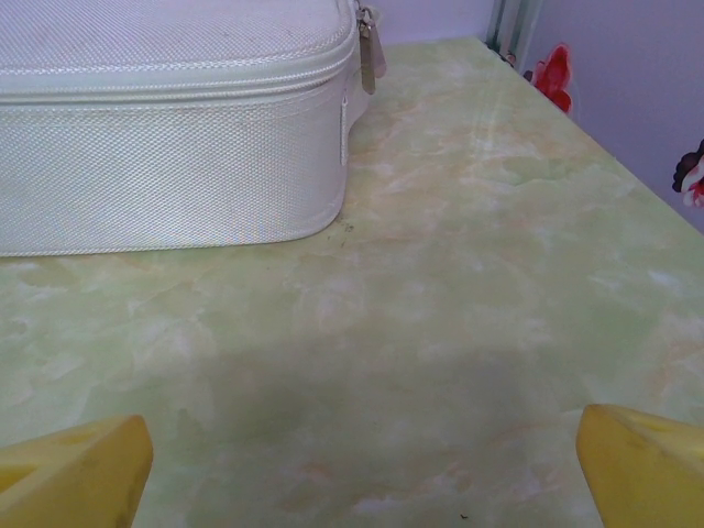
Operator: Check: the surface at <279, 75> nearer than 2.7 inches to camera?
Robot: no
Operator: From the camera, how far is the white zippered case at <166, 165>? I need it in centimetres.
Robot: about 17.8 centimetres
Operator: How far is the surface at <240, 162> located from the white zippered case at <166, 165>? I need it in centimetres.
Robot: about 3.0 centimetres
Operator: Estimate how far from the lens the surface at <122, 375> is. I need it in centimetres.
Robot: about 17.2 centimetres
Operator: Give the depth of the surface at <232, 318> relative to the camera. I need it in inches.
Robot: about 7.5 inches
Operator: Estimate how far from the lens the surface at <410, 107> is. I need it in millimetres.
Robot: about 319 millimetres
